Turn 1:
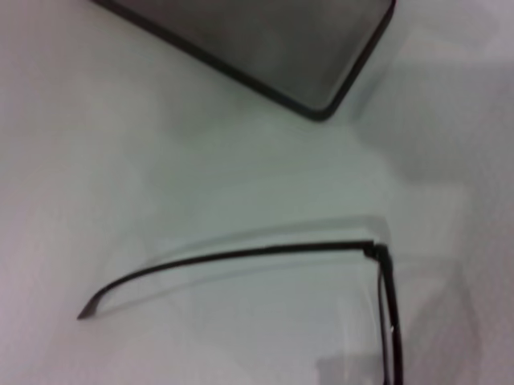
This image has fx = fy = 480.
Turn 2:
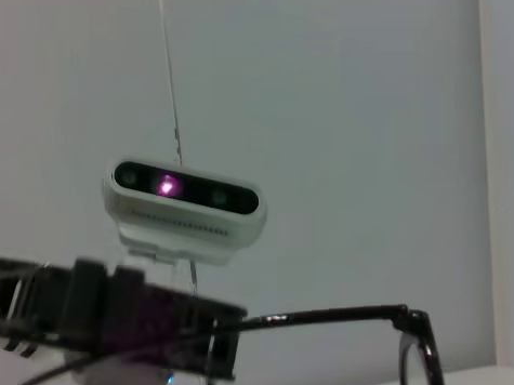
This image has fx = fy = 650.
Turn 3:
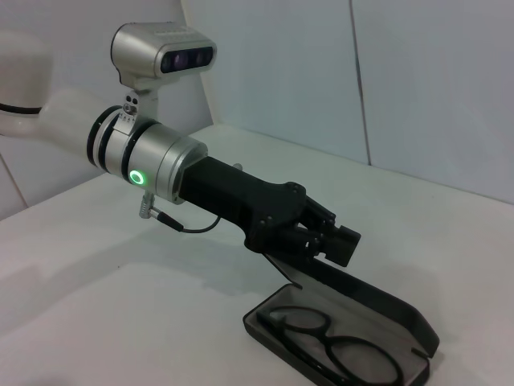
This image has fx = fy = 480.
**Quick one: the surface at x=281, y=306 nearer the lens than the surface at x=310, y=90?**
yes

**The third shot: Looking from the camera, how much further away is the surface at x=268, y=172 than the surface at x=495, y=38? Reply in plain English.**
The depth of the surface at x=268, y=172 exceeds that of the surface at x=495, y=38 by 24.5 centimeters.

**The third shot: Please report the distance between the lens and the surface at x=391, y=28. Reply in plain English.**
The image puts the surface at x=391, y=28 at a depth of 56.3 centimeters.

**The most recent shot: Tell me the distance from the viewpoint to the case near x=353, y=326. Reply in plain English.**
The case near x=353, y=326 appears at a camera distance of 43.0 centimeters.

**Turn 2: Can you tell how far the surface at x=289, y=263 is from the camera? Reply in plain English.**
The surface at x=289, y=263 has a depth from the camera of 81.0 centimeters.

